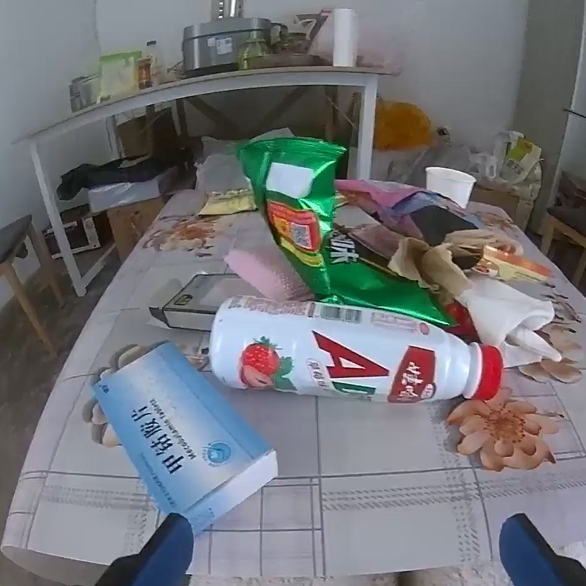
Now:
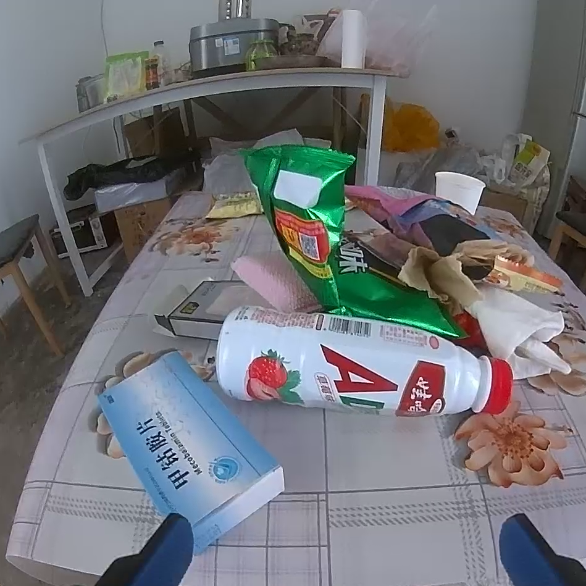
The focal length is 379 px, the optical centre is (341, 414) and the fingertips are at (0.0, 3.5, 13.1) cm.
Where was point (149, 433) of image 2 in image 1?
[144, 420]
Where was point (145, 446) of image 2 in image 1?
[140, 433]
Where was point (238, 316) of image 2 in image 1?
[231, 305]
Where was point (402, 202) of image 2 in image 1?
[392, 195]
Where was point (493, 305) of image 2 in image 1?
[482, 294]
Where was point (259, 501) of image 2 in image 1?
[253, 486]
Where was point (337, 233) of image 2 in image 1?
[328, 223]
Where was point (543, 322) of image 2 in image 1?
[532, 310]
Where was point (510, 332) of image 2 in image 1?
[501, 320]
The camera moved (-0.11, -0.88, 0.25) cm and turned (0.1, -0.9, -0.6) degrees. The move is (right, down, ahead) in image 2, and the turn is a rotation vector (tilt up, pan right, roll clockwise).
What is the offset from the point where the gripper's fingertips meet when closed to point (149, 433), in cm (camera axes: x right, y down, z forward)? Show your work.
Same point in image 1: (144, 420)
Lens distortion: too large to triangulate
Depth ≈ 21.1 cm
Right of the camera ≈ -11.8 cm
Down from the camera ≈ 1.2 cm
Offset = (right, down, depth) - fingertips = (-11.8, 1.2, 21.1) - (0.0, 3.5, 13.1) = (-11.8, -2.3, 8.0) cm
Between the fingers? no
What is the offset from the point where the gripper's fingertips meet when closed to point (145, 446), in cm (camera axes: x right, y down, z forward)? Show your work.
Same point in image 1: (140, 433)
Lens distortion: too large to triangulate
Depth ≈ 20.5 cm
Right of the camera ≈ -11.8 cm
Down from the camera ≈ 2.0 cm
Offset = (right, down, depth) - fingertips = (-11.8, 2.0, 20.5) - (0.0, 3.5, 13.1) = (-11.8, -1.5, 7.4) cm
Between the fingers? no
